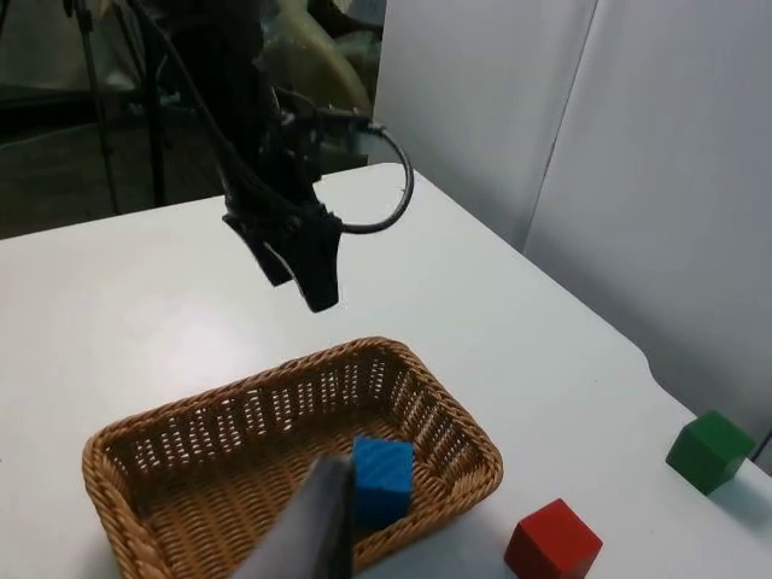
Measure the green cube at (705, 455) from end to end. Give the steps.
True size ≈ 6.9 cm
Endpoints: (687, 479), (731, 422)
Size in pixels = √((731 - 687)² + (479 - 422)²) = 72 px
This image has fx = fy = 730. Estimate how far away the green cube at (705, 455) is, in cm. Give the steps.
Distance = focal length × true size / size in pixels = 730 × 6.9 / 72 = 70.0 cm
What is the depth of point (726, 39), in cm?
72.9
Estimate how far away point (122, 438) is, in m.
0.578
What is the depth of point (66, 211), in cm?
222.2
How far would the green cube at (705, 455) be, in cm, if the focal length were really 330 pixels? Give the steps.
Distance = focal length × true size / size in pixels = 330 × 6.9 / 72 = 31.6 cm
